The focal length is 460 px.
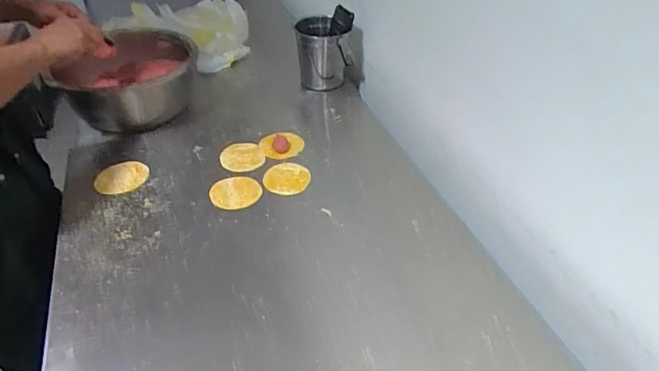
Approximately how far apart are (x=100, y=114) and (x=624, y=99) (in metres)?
1.205

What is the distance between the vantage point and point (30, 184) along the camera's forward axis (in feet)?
2.681

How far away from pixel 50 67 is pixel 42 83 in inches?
1.99

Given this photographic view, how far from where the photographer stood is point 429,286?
0.625 metres

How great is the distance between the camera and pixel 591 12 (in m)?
1.041

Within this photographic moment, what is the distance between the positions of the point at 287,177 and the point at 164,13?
2.243 ft

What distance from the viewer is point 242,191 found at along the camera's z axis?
2.566ft

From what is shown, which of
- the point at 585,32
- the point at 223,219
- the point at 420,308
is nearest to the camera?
the point at 420,308

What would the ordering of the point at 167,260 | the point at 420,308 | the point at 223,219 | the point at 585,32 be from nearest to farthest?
the point at 420,308 → the point at 167,260 → the point at 223,219 → the point at 585,32

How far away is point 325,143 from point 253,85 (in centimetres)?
31.7

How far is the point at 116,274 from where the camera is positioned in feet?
2.142

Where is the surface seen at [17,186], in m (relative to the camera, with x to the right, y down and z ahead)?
(-0.527, 0.002, 0.771)

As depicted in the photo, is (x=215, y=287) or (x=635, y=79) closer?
(x=215, y=287)

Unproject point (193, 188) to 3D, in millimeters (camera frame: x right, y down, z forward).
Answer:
(-235, 5, 792)

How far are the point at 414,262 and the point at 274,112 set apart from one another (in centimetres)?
57.0

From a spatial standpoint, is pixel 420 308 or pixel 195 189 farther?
pixel 195 189

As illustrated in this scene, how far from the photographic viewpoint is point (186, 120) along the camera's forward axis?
0.994m

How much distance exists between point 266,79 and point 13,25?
20.21 inches

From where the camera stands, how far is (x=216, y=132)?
91.9cm

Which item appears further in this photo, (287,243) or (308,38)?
(308,38)

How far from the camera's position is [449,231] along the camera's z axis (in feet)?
2.252

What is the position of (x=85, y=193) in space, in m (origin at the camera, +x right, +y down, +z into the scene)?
(-0.427, 0.014, 0.800)

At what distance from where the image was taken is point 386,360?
1.803 feet
